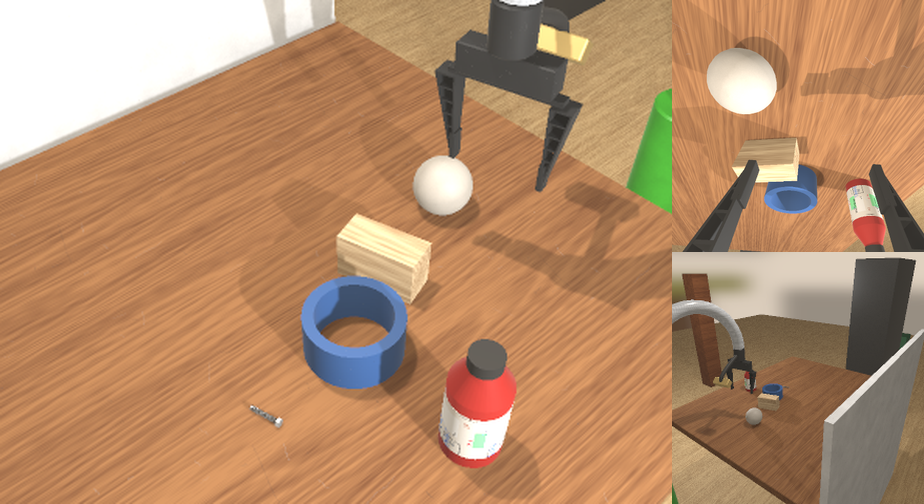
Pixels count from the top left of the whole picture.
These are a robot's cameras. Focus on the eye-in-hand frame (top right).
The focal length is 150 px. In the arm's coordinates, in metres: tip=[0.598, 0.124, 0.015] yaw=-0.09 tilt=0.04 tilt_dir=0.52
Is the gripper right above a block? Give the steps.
Block: at (770, 159)
Where the gripper would land: (813, 99)
Offset right in the image ≈ -0.061 m
Offset up in the image ≈ -0.073 m
Image right, in the arm's axes = (cos(yaw), sin(yaw)) = (cos(-0.09), sin(-0.09)) = (0.996, -0.090)
Image up, in the arm's axes = (-sin(yaw), cos(yaw)) = (0.090, 0.996)
Move = offset right × image right + offset up × image up = -0.061 × (0.996, -0.090) + (-0.073) × (0.090, 0.996) = (-0.067, -0.067) m
New position = tip + move = (0.598, 0.124) + (-0.067, -0.067) = (0.531, 0.057) m
Length of the move = √((-0.067)² + (-0.067)²) = 0.095 m
Lined up (within 0.02 m)? 0.095 ≥ 0.02, so no
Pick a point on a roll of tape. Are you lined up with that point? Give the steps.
Roll of tape: at (792, 197)
Where the gripper would land: (813, 99)
Offset right in the image ≈ -0.042 m
Offset up in the image ≈ -0.224 m
Image right, in the arm's axes = (cos(yaw), sin(yaw)) = (cos(-0.09), sin(-0.09)) = (0.996, -0.090)
Image up, in the arm's axes = (-sin(yaw), cos(yaw)) = (0.090, 0.996)
Move = offset right × image right + offset up × image up = -0.042 × (0.996, -0.090) + (-0.224) × (0.090, 0.996) = (-0.062, -0.219) m
New position = tip + move = (0.598, 0.124) + (-0.062, -0.219) = (0.536, -0.095) m
Length of the move = √((-0.062)² + (-0.219)²) = 0.228 m
Lined up (within 0.02 m)? 0.228 ≥ 0.02, so no
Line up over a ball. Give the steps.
Ball: at (741, 81)
Where the gripper would land: (813, 99)
Offset right in the image ≈ -0.064 m
Offset up in the image ≈ 0.048 m
Image right, in the arm's axes = (cos(yaw), sin(yaw)) = (cos(-0.09), sin(-0.09)) = (0.996, -0.090)
Image up, in the arm's axes = (-sin(yaw), cos(yaw)) = (0.090, 0.996)
Move = offset right × image right + offset up × image up = -0.064 × (0.996, -0.090) + 0.048 × (0.090, 0.996) = (-0.059, 0.054) m
New position = tip + move = (0.598, 0.124) + (-0.059, 0.054) = (0.539, 0.178) m
Length of the move = √((-0.059)² + 0.054²) = 0.080 m
Lined up already (within 0.02 m)? 0.080 ≥ 0.02, so no
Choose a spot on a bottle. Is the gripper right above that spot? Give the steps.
Bottle: at (866, 214)
Where the gripper would land: (813, 99)
Offset right in the image ≈ 0.094 m
Offset up in the image ≈ -0.184 m
Image right, in the arm's axes = (cos(yaw), sin(yaw)) = (cos(-0.09), sin(-0.09)) = (0.996, -0.090)
Image up, in the arm's axes = (-sin(yaw), cos(yaw)) = (0.090, 0.996)
Move = offset right × image right + offset up × image up = 0.094 × (0.996, -0.090) + (-0.184) × (0.090, 0.996) = (0.077, -0.192) m
New position = tip + move = (0.598, 0.124) + (0.077, -0.192) = (0.675, -0.068) m
Length of the move = √(0.077² + (-0.192)²) = 0.207 m
Lined up (within 0.02 m)? 0.207 ≥ 0.02, so no
